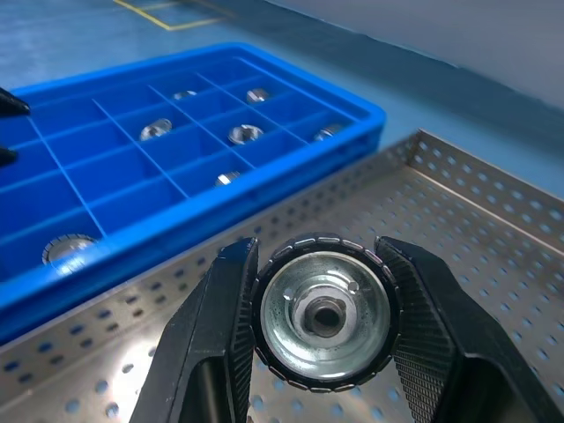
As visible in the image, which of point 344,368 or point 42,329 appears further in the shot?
point 42,329

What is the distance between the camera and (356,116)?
1.148 feet

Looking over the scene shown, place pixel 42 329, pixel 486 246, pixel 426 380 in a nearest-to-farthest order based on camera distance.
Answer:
pixel 426 380
pixel 42 329
pixel 486 246

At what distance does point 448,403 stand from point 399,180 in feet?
1.03

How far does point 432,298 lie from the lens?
67 mm

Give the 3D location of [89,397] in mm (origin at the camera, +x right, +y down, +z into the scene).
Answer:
(-106, 106, 196)

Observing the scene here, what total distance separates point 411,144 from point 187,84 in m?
0.28

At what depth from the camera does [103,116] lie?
0.37m

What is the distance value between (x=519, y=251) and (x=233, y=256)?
30.0 cm

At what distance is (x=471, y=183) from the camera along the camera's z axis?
13.02 inches

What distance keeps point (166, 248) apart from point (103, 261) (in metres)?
0.04

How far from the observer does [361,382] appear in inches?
3.11

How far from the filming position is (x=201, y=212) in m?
0.22

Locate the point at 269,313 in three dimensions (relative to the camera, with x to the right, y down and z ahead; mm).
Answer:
(-2, 24, 82)

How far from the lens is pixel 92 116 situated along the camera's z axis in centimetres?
37.7

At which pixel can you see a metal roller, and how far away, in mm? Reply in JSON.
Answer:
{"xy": [324, 310], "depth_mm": 82}

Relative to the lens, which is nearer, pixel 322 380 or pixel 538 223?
pixel 322 380

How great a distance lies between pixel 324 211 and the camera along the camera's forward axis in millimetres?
310
